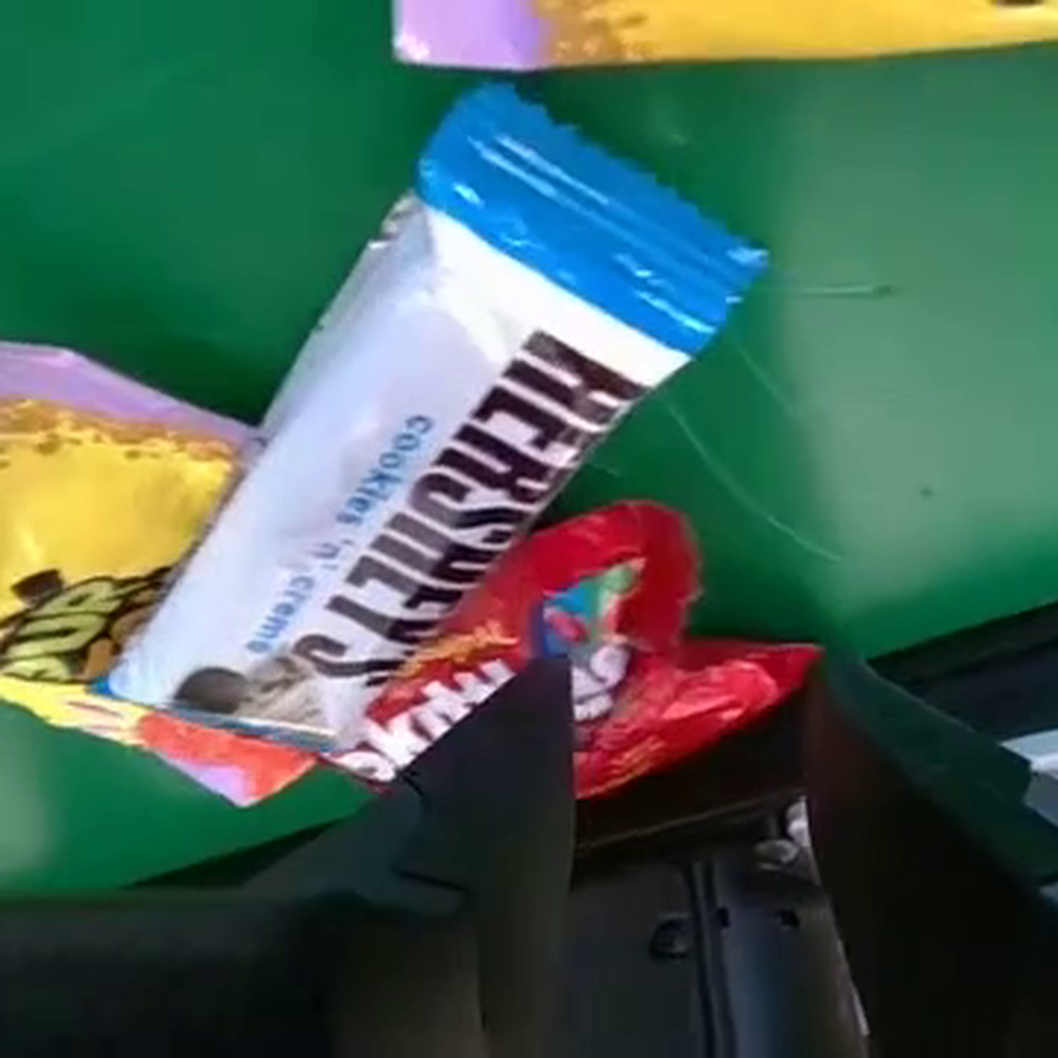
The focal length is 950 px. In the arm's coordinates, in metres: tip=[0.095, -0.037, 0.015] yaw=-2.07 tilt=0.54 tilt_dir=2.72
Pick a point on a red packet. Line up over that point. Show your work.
Red packet: at (621, 648)
Where the gripper would land: (682, 557)
Error right in the image ≈ -0.008 m
Error up in the image ≈ -0.013 m
Image right, in the arm's axes = (cos(yaw), sin(yaw)) = (cos(-2.07), sin(-2.07)) = (-0.479, -0.878)
Image up, in the arm's axes = (-sin(yaw), cos(yaw)) = (0.878, -0.479)
Move = error right × image right + error up × image up = -0.008 × (-0.479, -0.878) + (-0.013) × (0.878, -0.479) = (-0.008, 0.013) m
New position = tip + move = (0.095, -0.037) + (-0.008, 0.013) = (0.087, -0.024) m
Length of the move = √((-0.008)² + 0.013²) = 0.015 m
Lined up before moving (within 0.02 m)? 0.015 < 0.02, so yes
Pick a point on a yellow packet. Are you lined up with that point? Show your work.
Yellow packet: at (7, 545)
Where the gripper would land: (682, 557)
Error right in the image ≈ -0.073 m
Error up in the image ≈ 0.018 m
Image right, in the arm's axes = (cos(yaw), sin(yaw)) = (cos(-2.07), sin(-2.07)) = (-0.479, -0.878)
Image up, in the arm's axes = (-sin(yaw), cos(yaw)) = (0.878, -0.479)
Move = error right × image right + error up × image up = -0.073 × (-0.479, -0.878) + 0.018 × (0.878, -0.479) = (0.051, 0.055) m
New position = tip + move = (0.095, -0.037) + (0.051, 0.055) = (0.146, 0.018) m
Length of the move = √(0.051² + 0.055²) = 0.075 m
Lined up (within 0.02 m)? 0.075 ≥ 0.02, so no
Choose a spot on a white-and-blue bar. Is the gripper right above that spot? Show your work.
White-and-blue bar: at (433, 412)
Where the gripper would land: (682, 557)
Error right in the image ≈ -0.027 m
Error up in the image ≈ 0.033 m
Image right, in the arm's axes = (cos(yaw), sin(yaw)) = (cos(-2.07), sin(-2.07)) = (-0.479, -0.878)
Image up, in the arm's axes = (-sin(yaw), cos(yaw)) = (0.878, -0.479)
Move = error right × image right + error up × image up = -0.027 × (-0.479, -0.878) + 0.033 × (0.878, -0.479) = (0.042, 0.008) m
New position = tip + move = (0.095, -0.037) + (0.042, 0.008) = (0.137, -0.029) m
Length of the move = √(0.042² + 0.008²) = 0.043 m
Lined up (within 0.02 m)? 0.043 ≥ 0.02, so no
